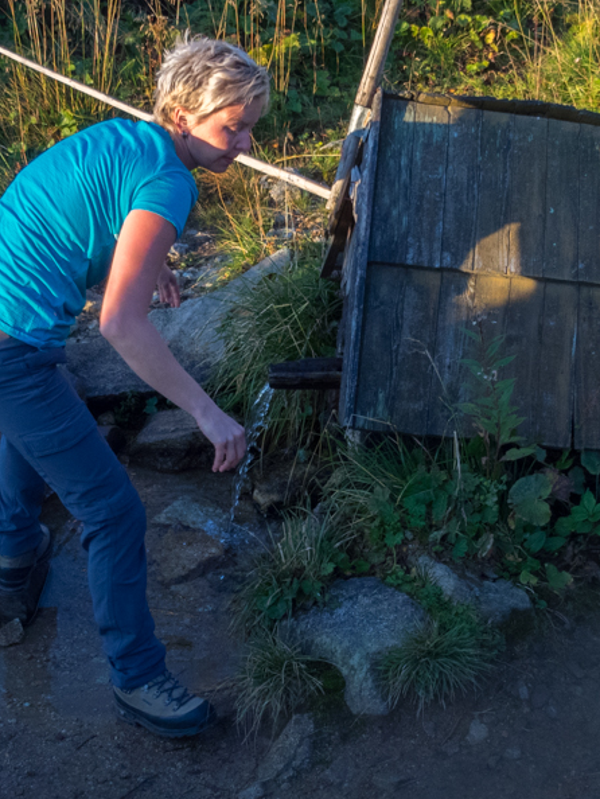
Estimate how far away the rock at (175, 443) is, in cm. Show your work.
Edges: (128, 448), (213, 448)
Physical size ≈ 38.2 cm
Apparent size = 213 - 128 = 85 px
Focal length ≈ 1000 px
Distance from the camera = focal length × physical size / apparent size = 1000 × 38.2 / 85 = 449.4 cm
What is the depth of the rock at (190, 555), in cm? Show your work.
Edges: (149, 555), (224, 555)
Physical size ≈ 29.5 cm
Apparent size = 224 - 149 = 75 px
Distance from the camera = focal length × physical size / apparent size = 1000 × 29.5 / 75 = 393.3 cm
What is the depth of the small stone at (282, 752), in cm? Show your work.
Edges: (309, 713), (270, 781)
Physical size ≈ 23.3 cm
Apparent size = √((309 - 270)² + (781 - 713)²) = 78 px
Distance from the camera = focal length × physical size / apparent size = 1000 × 23.3 / 78 = 298.7 cm
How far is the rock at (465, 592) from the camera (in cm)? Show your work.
Edges: (417, 569), (531, 606)
Physical size ≈ 40.1 cm
Apparent size = √((531 - 417)² + (606 - 569)²) = 120 px
Distance from the camera = focal length × physical size / apparent size = 1000 × 40.1 / 120 = 334.2 cm
